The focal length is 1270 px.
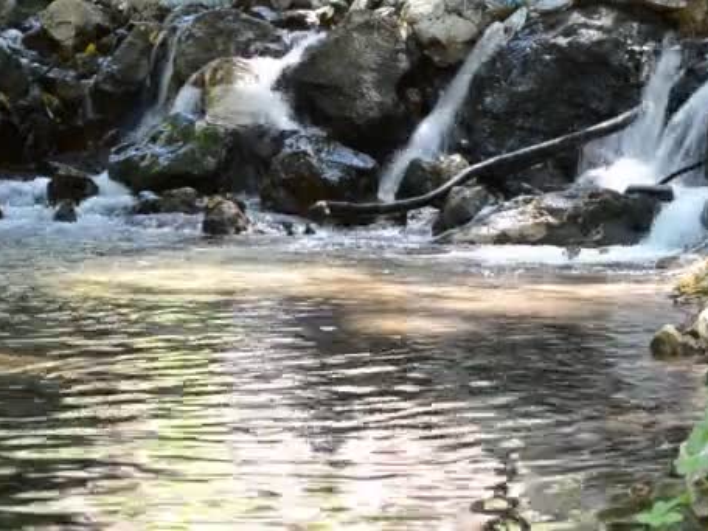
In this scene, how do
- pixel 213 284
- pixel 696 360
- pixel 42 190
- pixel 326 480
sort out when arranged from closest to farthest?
pixel 326 480, pixel 696 360, pixel 213 284, pixel 42 190

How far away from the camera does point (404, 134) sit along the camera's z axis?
64.7ft

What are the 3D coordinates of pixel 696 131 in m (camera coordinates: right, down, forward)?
(4.25, -1.67, 15.87)

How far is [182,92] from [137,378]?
50.7 ft

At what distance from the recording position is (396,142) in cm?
1970

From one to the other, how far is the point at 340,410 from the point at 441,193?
10334mm

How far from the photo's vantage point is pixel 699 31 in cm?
1776

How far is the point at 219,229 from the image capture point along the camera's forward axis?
15.7 meters

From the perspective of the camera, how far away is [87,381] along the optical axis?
19.4 feet

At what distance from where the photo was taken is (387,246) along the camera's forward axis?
14024mm

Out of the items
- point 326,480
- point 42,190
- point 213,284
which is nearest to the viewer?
point 326,480

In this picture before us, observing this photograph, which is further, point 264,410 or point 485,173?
point 485,173

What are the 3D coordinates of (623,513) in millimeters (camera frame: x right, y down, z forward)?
(806, 742, 3823)

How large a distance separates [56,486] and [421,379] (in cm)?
231

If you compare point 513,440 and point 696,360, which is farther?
point 696,360

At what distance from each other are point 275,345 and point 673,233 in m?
7.72

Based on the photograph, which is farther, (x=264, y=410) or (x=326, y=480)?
(x=264, y=410)

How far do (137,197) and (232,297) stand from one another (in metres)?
9.83

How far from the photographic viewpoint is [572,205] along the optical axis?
1389cm

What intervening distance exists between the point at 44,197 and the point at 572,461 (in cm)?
1578

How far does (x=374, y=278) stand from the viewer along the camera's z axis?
34.6ft

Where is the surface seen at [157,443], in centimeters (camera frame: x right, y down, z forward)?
(-73, 66, 471)

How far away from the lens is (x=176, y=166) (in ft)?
61.2
